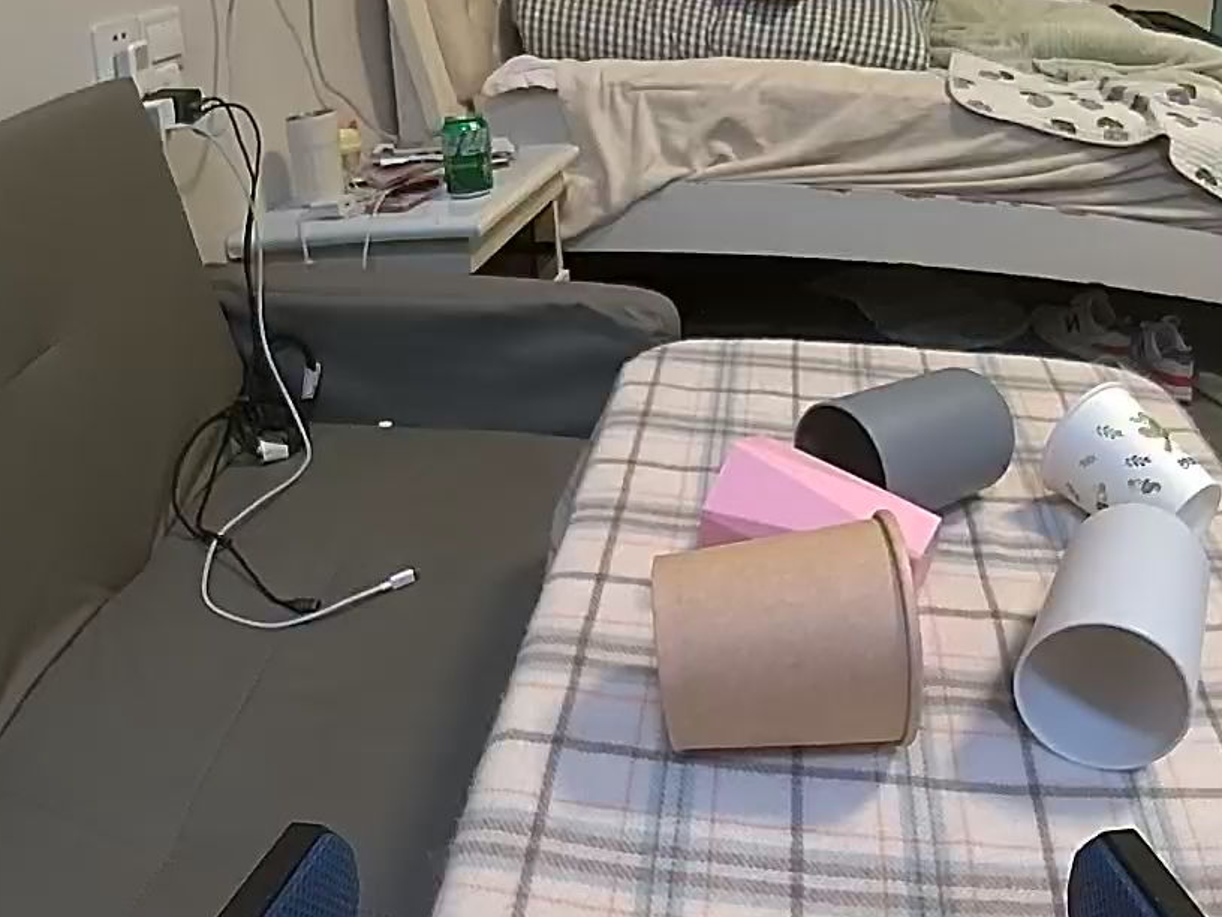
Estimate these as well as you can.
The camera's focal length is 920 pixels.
Q1. Suppose a gust pushed the plain white cup @ column 1105, row 679 rightward in the camera's view. Would that bring it nearer to the brown paper cup @ column 789, row 639 side to side?
A1. No.

Q2. Is the plain white cup @ column 1105, row 679 lost if only the right half of the frame is kept?
A2. No.

Q3. Scanning this photo from bottom to top, which of the brown paper cup @ column 789, row 639 or the grey cup @ column 932, row 436 do you reach last?
A3. The grey cup.

Q4. If someone looks at a mirrored copy of this photo, which side, left or right, should they search for the grey cup @ column 932, row 436?
A4. Left.

